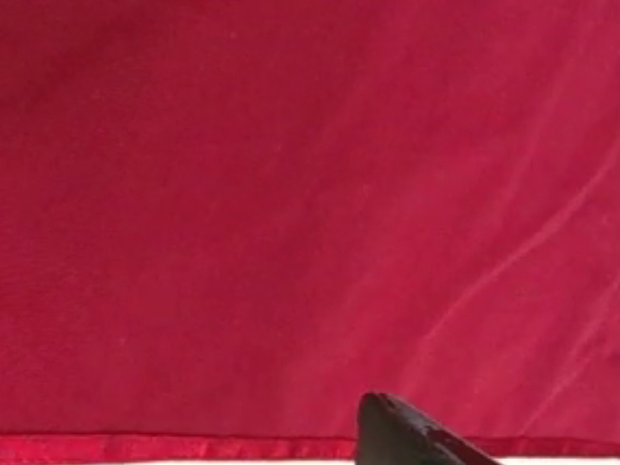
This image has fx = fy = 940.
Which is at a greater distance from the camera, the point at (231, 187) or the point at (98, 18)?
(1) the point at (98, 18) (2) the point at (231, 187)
(2) the point at (231, 187)
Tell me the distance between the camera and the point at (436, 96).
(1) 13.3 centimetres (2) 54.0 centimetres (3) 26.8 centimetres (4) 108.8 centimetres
(3) 26.8 centimetres
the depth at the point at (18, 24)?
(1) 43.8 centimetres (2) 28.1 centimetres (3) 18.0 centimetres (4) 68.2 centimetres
(3) 18.0 centimetres
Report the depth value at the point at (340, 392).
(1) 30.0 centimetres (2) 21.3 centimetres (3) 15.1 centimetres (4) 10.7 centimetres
(1) 30.0 centimetres
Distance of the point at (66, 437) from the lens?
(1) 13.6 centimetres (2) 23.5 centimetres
(2) 23.5 centimetres
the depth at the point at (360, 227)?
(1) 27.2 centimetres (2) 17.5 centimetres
(1) 27.2 centimetres
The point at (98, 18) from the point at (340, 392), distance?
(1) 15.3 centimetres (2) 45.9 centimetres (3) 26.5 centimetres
(1) 15.3 centimetres
